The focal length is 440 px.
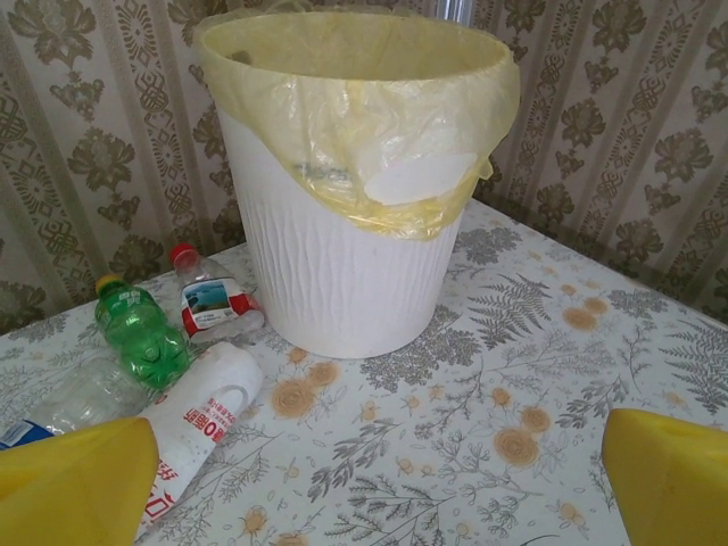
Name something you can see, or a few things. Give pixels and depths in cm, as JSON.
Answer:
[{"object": "red-capped bottle", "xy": [214, 305], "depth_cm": 49.2}, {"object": "bin", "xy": [341, 273], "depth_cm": 39.8}, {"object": "green bottle", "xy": [142, 341], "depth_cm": 42.2}, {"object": "white-labelled bottle", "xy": [203, 415], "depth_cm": 38.0}, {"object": "yellow bag", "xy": [375, 137], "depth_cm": 28.6}]

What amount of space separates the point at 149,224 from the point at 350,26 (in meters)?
0.34

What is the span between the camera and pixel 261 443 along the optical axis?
40.6cm

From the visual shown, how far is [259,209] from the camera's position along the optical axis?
1.271ft

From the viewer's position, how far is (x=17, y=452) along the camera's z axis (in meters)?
0.08

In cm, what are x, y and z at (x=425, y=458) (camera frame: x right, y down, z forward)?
(5.3, 16.8, 40.1)

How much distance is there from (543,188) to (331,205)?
534 millimetres

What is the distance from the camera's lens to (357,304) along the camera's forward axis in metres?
0.43

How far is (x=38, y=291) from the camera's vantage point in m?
0.51

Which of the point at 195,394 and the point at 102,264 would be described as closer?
the point at 195,394

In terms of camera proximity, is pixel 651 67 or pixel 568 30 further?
pixel 568 30

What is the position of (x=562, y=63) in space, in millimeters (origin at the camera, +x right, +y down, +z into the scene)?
(286, -310, 646)

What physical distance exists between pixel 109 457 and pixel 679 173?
71.3 centimetres

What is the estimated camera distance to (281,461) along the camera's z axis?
0.39 metres

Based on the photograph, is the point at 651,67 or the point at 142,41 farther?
the point at 651,67

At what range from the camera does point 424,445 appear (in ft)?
1.35

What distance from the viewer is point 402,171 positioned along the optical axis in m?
0.31

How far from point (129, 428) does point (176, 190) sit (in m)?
0.54
